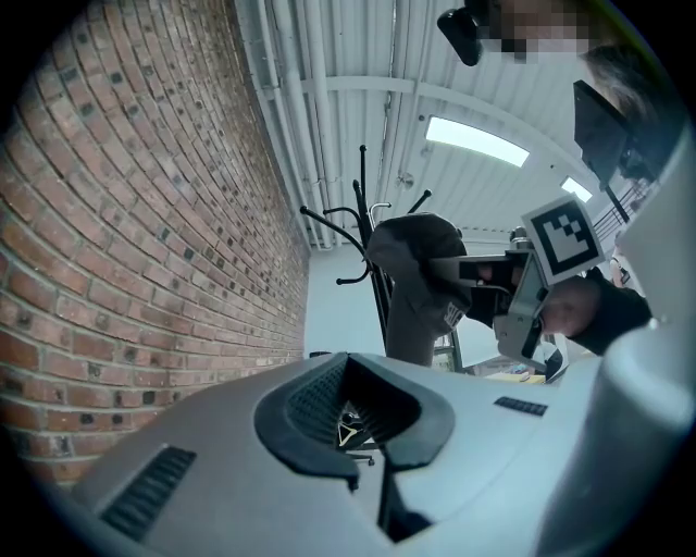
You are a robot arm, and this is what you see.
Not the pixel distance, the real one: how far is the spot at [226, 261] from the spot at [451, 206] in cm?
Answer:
273 centimeters.
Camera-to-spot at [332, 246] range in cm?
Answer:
227 centimeters.
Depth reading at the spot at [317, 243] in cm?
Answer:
214 centimeters.
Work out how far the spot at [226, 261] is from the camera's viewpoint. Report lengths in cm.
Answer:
65 centimeters.
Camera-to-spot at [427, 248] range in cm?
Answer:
18 centimeters.
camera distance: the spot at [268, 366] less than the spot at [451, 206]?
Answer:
Yes.
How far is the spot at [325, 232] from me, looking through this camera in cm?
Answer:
195 centimeters.
